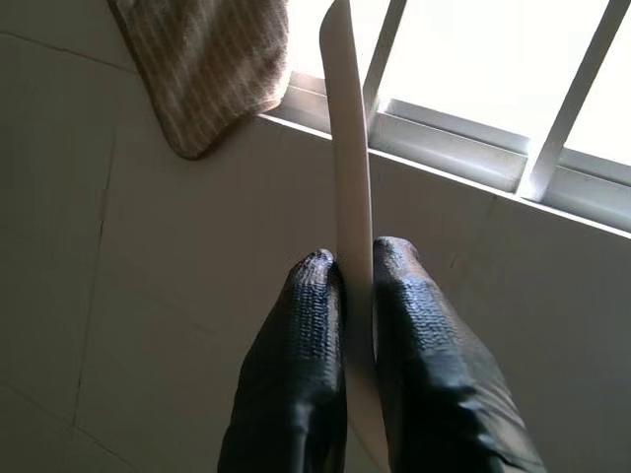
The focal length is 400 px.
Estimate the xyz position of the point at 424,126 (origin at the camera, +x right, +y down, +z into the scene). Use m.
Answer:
(0.105, -0.100, 0.380)

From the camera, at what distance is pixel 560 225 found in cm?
28.1

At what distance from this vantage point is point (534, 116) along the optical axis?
1.156 ft

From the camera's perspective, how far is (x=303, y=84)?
1.357ft

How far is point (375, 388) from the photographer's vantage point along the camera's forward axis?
0.083 meters

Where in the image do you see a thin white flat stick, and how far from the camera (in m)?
[350,196], 0.090 m

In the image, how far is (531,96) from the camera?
0.352m

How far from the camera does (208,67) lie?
1.206 ft

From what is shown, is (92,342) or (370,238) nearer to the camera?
(370,238)

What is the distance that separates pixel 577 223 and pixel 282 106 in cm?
29.0

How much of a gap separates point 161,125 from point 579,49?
371mm

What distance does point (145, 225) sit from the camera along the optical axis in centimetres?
42.1

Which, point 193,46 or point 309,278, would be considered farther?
point 193,46

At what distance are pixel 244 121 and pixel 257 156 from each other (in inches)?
1.28

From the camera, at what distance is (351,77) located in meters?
0.092

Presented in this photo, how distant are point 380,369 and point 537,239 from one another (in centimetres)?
26.2

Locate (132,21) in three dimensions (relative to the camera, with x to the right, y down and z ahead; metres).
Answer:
(-0.167, -0.194, 0.366)

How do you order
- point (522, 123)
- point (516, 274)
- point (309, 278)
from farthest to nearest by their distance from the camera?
1. point (522, 123)
2. point (516, 274)
3. point (309, 278)
